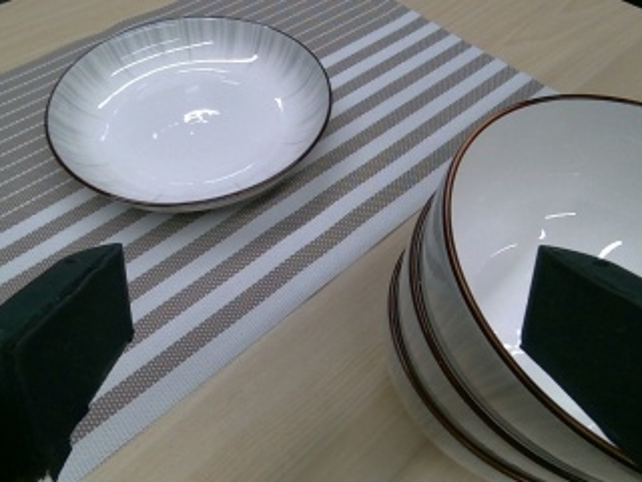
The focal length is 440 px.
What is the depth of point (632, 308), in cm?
6.6
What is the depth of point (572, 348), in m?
0.077
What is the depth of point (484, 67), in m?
0.350
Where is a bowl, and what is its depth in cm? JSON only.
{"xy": [187, 113], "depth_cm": 30.7}
